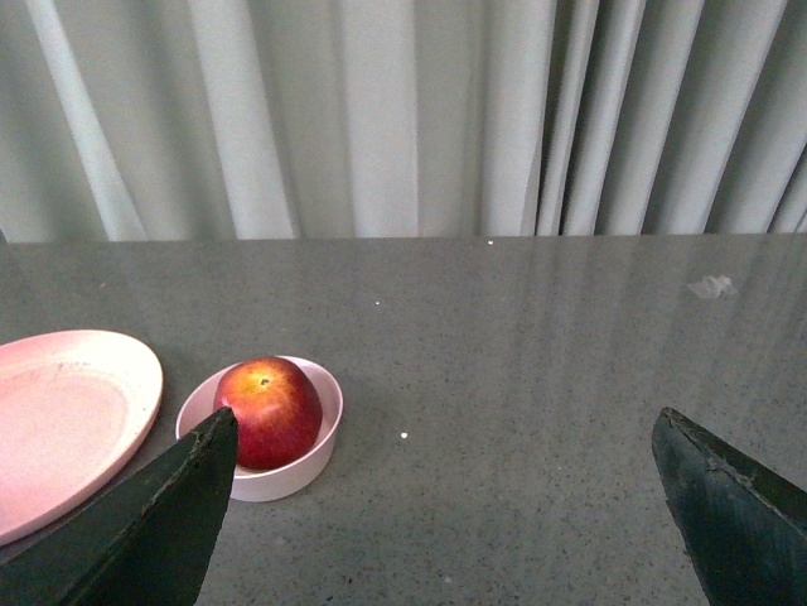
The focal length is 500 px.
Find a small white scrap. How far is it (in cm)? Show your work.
Pixel: (713, 285)
Edges: (687, 287), (734, 287)
Size in pixels = 734 − 687 = 47 px
Physical size ≈ 5.7 cm
Distance = focal length × physical size ÷ size in pixels = 500 × 5.7 ÷ 47 = 60.6 cm
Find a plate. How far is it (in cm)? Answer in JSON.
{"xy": [69, 418], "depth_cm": 42.1}
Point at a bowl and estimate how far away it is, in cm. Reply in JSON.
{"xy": [309, 466], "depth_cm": 35.6}
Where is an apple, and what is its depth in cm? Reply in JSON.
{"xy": [267, 409], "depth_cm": 34.2}
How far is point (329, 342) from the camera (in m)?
0.515
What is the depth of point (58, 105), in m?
0.645
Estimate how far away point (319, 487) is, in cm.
36.1
